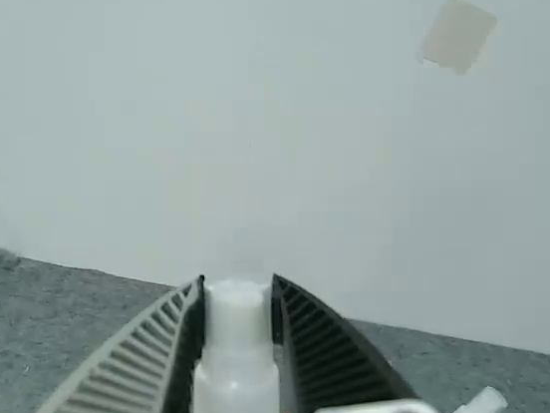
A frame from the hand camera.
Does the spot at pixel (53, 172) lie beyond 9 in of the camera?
yep

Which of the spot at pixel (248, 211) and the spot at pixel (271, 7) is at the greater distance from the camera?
the spot at pixel (248, 211)

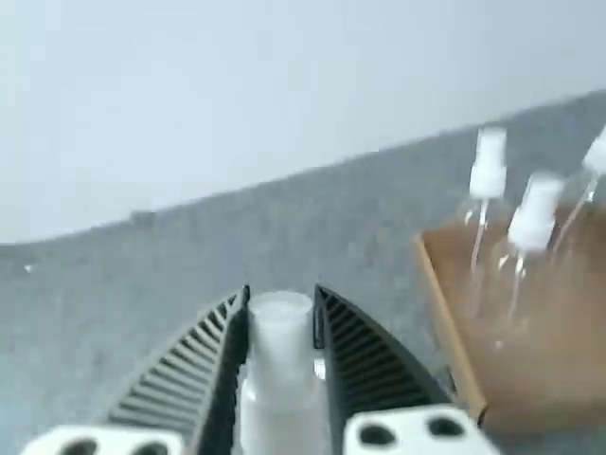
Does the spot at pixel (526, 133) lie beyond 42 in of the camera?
nope

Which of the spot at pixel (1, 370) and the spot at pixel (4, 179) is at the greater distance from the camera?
the spot at pixel (4, 179)

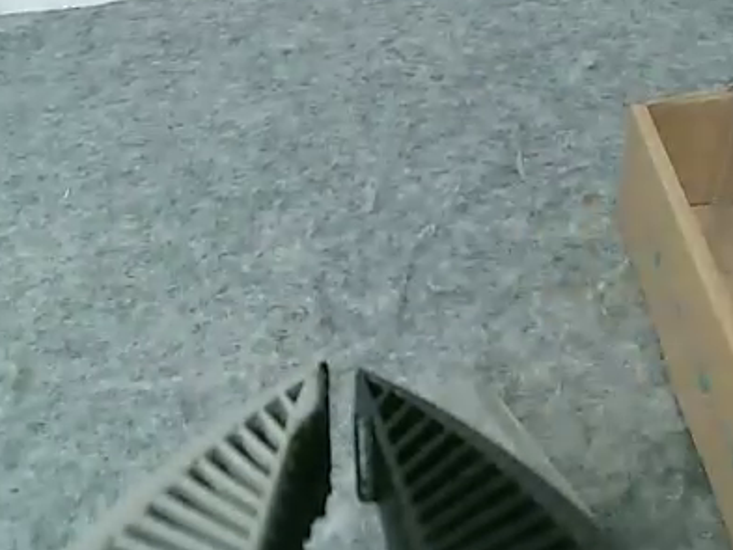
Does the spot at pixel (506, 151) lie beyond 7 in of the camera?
yep

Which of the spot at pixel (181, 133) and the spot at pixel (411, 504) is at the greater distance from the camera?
the spot at pixel (181, 133)

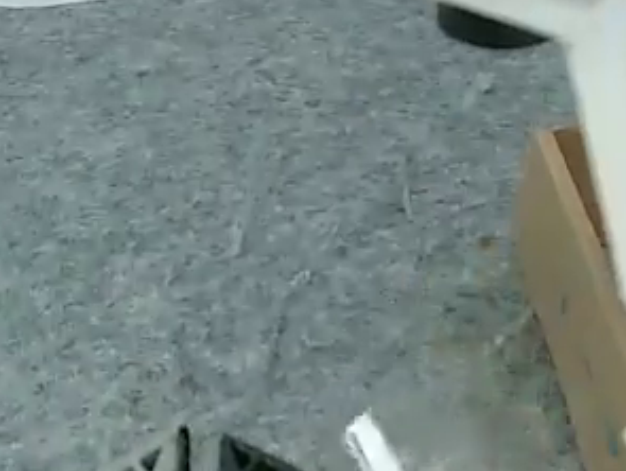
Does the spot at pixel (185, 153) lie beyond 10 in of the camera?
yep

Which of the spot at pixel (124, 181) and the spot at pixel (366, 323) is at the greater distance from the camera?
the spot at pixel (124, 181)

